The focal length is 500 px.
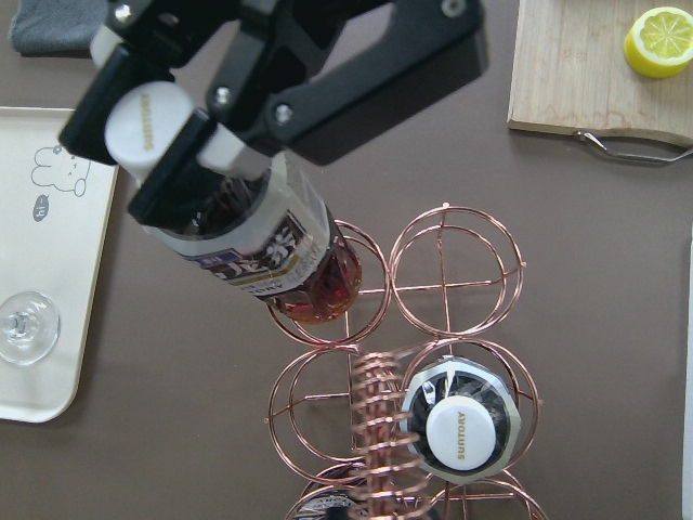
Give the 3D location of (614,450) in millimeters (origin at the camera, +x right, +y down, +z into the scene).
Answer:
(220, 154, 414)

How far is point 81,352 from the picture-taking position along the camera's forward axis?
472 mm

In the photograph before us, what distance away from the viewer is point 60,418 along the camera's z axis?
466mm

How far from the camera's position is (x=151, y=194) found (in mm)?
154

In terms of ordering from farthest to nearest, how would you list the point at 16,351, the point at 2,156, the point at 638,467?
the point at 2,156 → the point at 16,351 → the point at 638,467

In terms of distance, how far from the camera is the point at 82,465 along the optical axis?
0.456 m

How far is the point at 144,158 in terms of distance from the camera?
152 millimetres

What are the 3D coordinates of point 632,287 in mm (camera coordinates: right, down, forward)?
(249, 21, 438)

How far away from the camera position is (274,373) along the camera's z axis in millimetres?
455

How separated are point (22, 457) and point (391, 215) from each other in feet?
1.342

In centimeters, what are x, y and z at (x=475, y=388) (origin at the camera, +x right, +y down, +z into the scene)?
(7.3, 7.1, 28.6)

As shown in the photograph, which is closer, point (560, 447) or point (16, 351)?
point (560, 447)

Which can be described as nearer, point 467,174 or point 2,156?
point 467,174

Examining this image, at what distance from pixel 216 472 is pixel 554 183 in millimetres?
401

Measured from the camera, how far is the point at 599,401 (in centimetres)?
42.2

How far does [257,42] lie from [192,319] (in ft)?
1.233

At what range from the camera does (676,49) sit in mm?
441

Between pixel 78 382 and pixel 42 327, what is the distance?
6.6 centimetres

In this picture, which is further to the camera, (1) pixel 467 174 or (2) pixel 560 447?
(1) pixel 467 174

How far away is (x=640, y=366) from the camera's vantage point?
1.393 ft

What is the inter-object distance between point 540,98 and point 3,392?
1.888 ft

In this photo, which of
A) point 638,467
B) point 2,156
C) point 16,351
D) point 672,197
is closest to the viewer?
point 638,467

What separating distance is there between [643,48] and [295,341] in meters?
0.407
